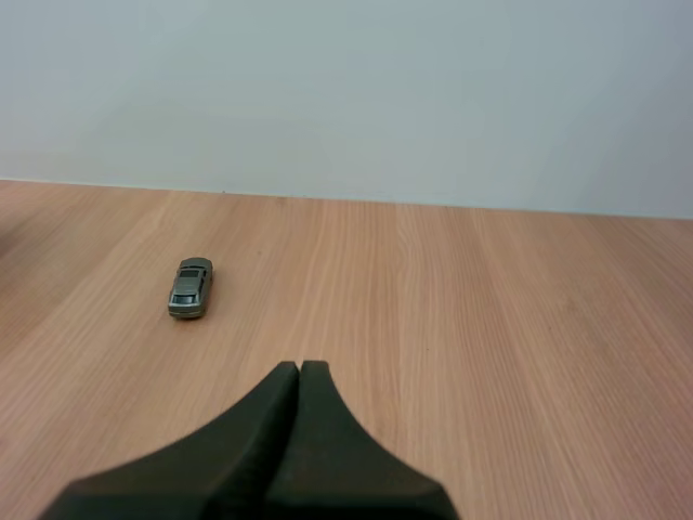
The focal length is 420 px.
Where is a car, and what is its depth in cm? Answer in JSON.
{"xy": [188, 298], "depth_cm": 31.1}
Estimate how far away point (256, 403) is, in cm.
8.6
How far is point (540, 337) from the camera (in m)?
0.32
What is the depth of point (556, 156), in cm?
44.8
